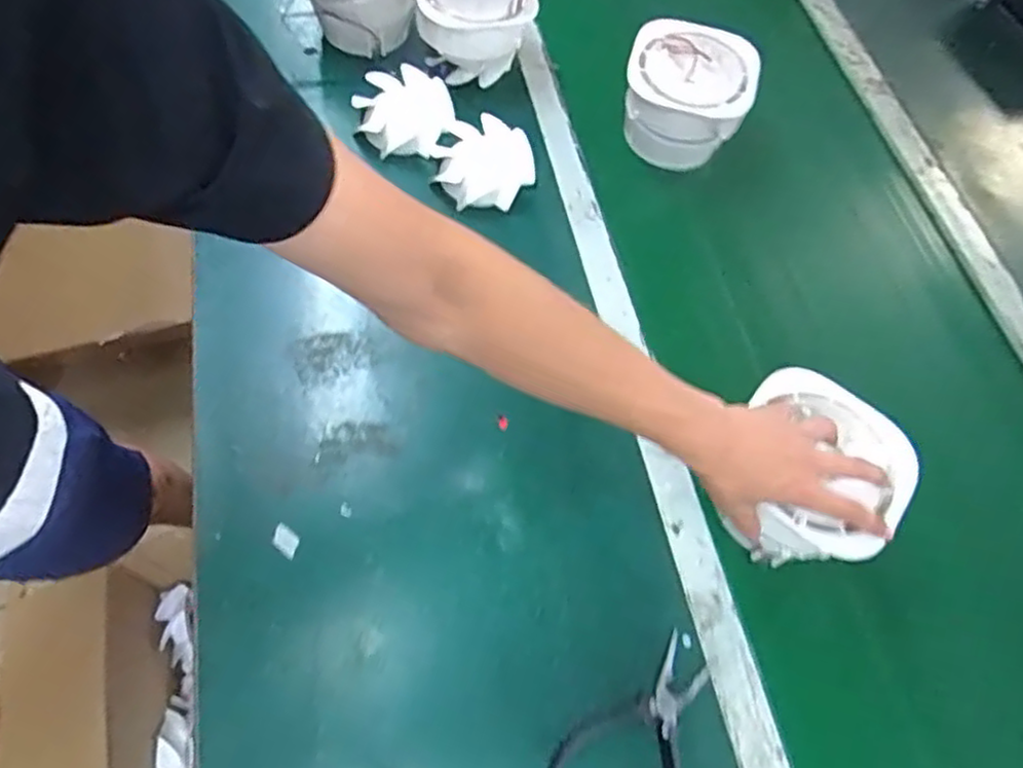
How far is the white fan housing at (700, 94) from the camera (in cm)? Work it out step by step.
Edges: (685, 20), (685, 171)
True size ≈ 18.0 cm
Size in the image = 171 − 20 = 151 px
Focal length ≈ 710 px
Distance = focal length × true size / size in the image = 710 × 18.0 / 151 = 84.6 cm
